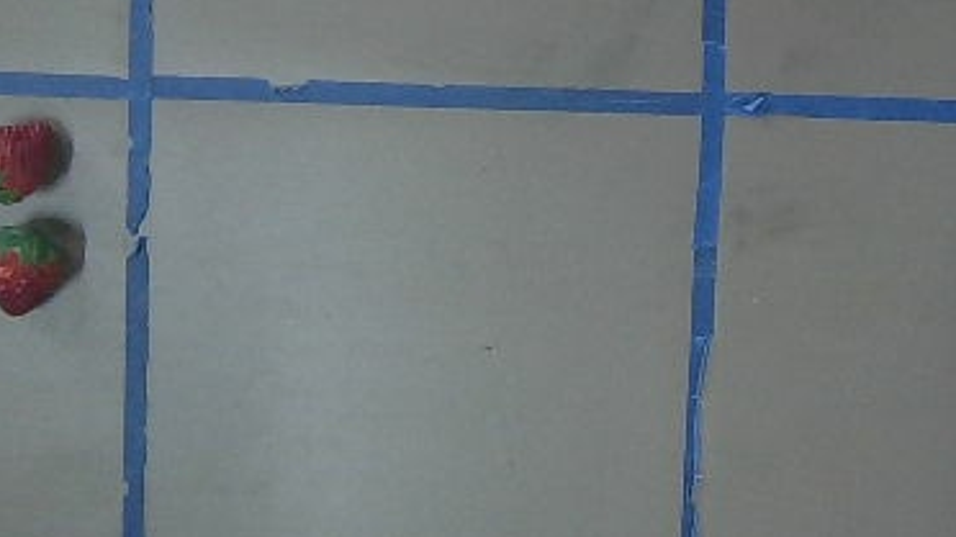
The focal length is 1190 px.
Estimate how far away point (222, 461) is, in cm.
51.5
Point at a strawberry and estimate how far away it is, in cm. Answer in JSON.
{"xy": [8, 160], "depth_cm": 47.8}
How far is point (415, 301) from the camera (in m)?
0.513
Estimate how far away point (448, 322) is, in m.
0.514
